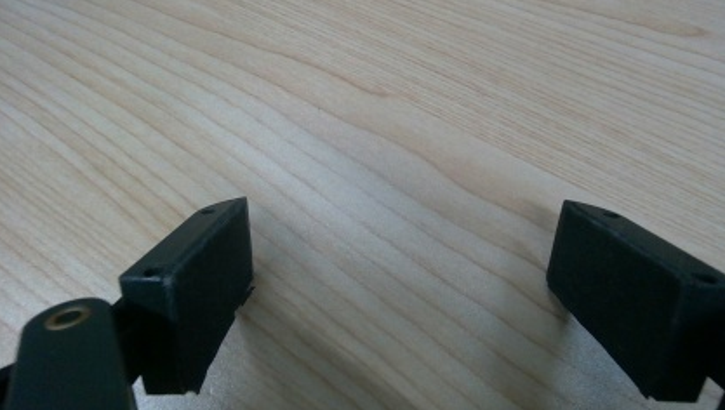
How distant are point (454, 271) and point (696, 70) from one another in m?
0.121

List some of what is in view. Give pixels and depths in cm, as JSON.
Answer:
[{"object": "table", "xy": [386, 101], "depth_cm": 12.9}]

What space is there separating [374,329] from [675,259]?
0.206 ft

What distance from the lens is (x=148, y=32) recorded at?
5.78 inches

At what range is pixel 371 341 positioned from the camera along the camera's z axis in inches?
3.68

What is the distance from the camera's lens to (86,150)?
12.1 centimetres

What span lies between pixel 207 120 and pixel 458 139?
0.083m

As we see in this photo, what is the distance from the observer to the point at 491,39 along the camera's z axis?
143 millimetres

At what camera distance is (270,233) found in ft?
0.351

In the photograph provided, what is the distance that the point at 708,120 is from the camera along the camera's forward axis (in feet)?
0.408

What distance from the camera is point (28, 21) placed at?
0.493 feet

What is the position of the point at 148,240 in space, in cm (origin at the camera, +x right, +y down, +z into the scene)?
(-6.0, 1.0, 10.6)

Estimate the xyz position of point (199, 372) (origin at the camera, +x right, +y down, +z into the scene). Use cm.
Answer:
(-2.8, 2.8, 6.4)

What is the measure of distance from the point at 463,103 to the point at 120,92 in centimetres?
12.0

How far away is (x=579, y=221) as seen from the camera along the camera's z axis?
8.0 centimetres

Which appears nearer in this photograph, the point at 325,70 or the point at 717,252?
the point at 717,252

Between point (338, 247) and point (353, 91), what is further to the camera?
point (353, 91)

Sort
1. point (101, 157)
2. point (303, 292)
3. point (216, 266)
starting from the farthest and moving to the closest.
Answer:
point (101, 157)
point (303, 292)
point (216, 266)
